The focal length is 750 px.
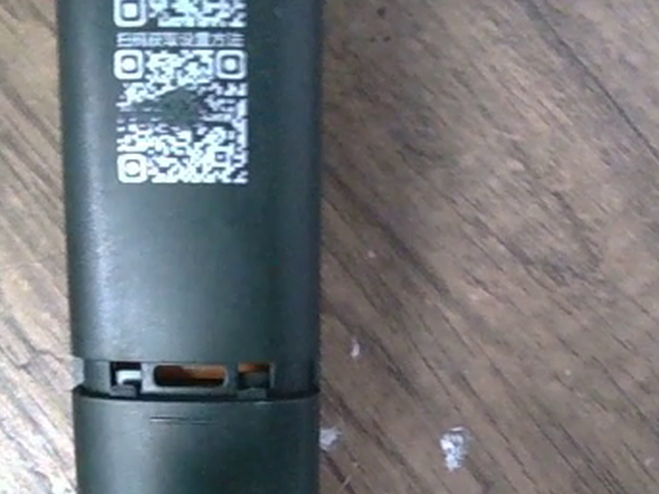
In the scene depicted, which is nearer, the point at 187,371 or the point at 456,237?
the point at 187,371

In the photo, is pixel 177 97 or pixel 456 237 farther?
pixel 456 237

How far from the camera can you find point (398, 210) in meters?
0.146

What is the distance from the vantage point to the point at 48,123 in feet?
0.517

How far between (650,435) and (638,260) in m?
0.032

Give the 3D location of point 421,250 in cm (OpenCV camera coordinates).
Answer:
(1.8, 0.1, 14.4)

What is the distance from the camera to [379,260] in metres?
0.145

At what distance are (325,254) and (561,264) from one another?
0.045 metres

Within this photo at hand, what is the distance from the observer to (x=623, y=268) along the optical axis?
14.0 centimetres

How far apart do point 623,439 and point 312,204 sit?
0.072m

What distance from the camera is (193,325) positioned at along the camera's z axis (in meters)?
0.112

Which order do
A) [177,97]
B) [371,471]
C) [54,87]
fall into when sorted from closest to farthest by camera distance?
[177,97] → [371,471] → [54,87]

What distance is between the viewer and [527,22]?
151 mm

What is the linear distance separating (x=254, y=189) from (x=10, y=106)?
0.248 feet

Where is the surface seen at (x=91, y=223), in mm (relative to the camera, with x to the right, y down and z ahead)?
(-35, -3, 112)

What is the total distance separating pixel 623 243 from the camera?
14.1 cm

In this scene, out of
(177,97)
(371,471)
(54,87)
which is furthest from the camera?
(54,87)

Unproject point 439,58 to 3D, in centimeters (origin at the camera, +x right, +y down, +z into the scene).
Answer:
(2.2, -3.7, 15.1)

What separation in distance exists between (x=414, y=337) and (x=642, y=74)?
0.067 metres

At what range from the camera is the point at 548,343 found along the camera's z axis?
139mm

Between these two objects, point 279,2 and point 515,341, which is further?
point 515,341

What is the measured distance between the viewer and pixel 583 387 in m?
0.136

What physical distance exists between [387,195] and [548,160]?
0.103 feet
